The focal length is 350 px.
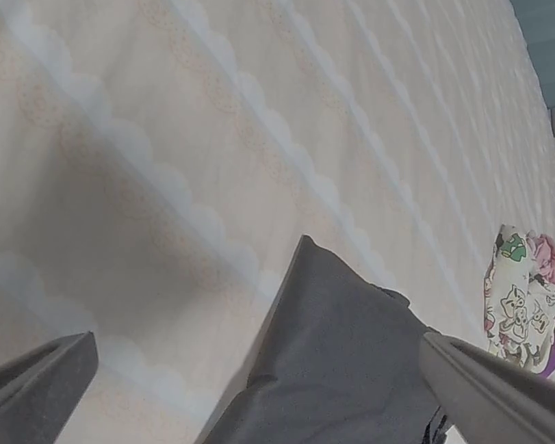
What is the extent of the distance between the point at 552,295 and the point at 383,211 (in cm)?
47.3

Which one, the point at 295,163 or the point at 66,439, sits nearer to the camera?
the point at 66,439

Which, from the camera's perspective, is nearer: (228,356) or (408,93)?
(228,356)

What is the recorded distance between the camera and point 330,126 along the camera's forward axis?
24.7 centimetres

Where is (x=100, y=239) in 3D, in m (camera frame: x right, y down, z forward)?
(-0.076, 0.009, 0.145)

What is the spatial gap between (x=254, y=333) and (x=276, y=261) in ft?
0.144

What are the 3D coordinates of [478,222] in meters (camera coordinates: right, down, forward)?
(0.284, 0.007, 0.470)

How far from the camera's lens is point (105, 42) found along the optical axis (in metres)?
0.140

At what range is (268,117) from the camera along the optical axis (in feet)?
0.685

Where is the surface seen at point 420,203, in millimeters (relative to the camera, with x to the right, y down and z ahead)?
(141, -16, 341)

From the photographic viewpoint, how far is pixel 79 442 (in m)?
0.135

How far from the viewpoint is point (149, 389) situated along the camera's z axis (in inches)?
6.29

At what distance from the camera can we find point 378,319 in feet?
0.876

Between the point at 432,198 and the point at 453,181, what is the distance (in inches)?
2.66

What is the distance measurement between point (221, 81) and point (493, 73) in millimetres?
625

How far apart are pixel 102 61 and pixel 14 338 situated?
12.6 centimetres

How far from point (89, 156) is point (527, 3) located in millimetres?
1663

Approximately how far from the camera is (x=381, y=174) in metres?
0.293

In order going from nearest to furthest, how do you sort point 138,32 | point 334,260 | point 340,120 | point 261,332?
point 138,32 < point 261,332 < point 334,260 < point 340,120

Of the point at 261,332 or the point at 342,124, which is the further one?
the point at 342,124

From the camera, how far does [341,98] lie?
256 millimetres

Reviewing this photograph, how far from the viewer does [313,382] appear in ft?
0.710

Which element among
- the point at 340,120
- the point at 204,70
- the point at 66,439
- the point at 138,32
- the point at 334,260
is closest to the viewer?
the point at 66,439
